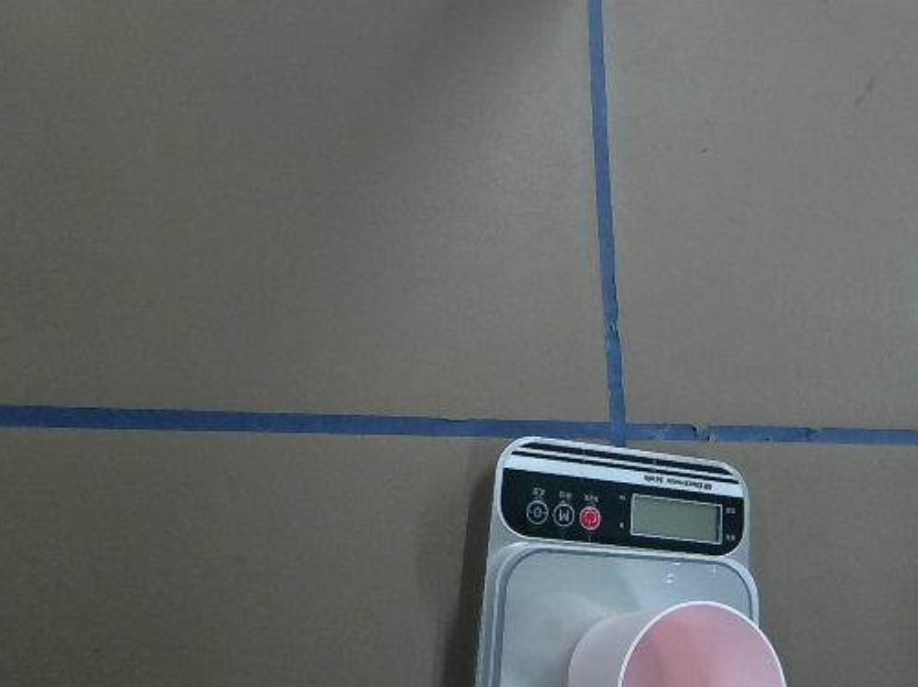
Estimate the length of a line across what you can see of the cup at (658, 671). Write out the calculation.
Real size ≈ 9.7 cm
Edge pixels: (569, 671), (781, 671)
Apparent size = 781 - 569 = 212 px
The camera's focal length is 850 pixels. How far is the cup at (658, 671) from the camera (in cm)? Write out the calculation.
Distance = focal length · real size / apparent size = 850 · 9.7 / 212 = 38.9 cm
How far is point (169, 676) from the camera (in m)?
0.38
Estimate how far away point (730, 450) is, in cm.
50.7
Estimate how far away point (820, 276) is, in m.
0.56
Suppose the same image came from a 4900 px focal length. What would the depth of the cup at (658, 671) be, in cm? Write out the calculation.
Distance = focal length · real size / apparent size = 4900 · 9.7 / 212 = 224.2 cm
